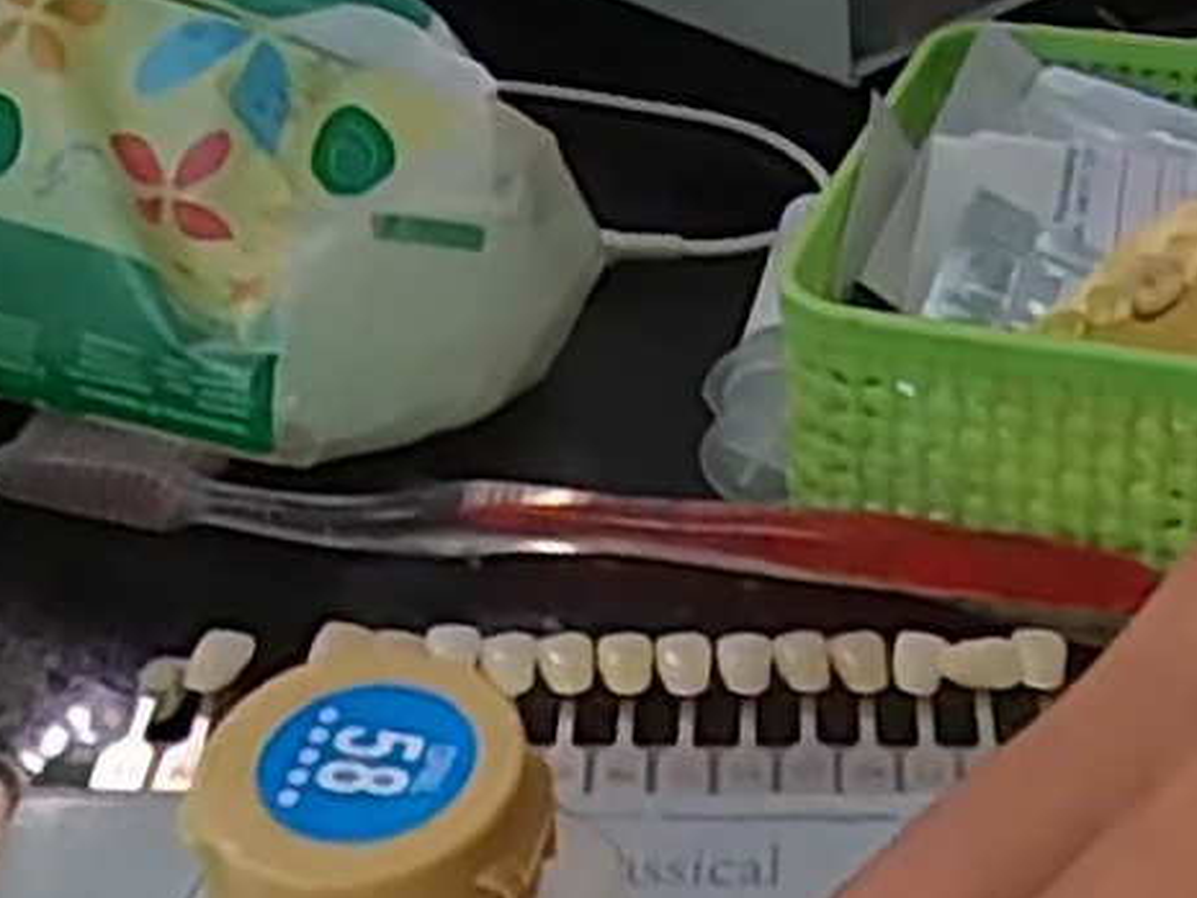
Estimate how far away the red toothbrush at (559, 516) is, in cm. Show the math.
Edges: (0, 464), (1147, 598)
Real size across the line of sight ~ 18.9 cm
Size in pixels = sqrt((1147 - 0)**2 + (598 - 464)**2) = 1155 px
Focal length ~ 1840 px
Distance from the camera = focal length * real size / size in pixels = 1840 * 18.9 / 1155 = 30.1 cm
